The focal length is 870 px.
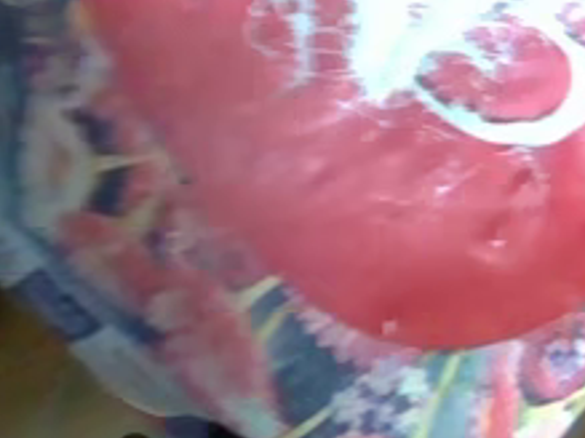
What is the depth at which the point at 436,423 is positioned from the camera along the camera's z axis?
0.10m

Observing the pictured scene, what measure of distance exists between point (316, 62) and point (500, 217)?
0.087 feet

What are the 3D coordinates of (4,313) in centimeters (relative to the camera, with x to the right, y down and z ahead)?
(-4.5, 1.5, 13.2)

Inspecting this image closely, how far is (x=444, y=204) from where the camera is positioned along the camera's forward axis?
3.82 inches

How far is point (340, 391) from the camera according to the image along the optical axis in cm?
9.4

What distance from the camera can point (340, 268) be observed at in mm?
93

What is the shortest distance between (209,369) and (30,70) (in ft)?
0.12

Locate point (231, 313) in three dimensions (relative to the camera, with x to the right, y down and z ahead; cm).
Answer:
(-0.7, 1.0, 9.0)

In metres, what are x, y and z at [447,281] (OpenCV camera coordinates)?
(0.016, 0.007, 0.097)

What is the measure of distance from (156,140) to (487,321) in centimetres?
4.2

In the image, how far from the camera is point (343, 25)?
0.10 meters

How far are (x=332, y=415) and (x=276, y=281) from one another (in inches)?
0.61

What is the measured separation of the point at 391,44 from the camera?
0.317ft

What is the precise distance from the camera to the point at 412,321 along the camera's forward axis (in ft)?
0.31

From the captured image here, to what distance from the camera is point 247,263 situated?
0.09 m

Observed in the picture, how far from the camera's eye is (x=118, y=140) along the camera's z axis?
0.09 m

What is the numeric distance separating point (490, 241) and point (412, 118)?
1.6 cm
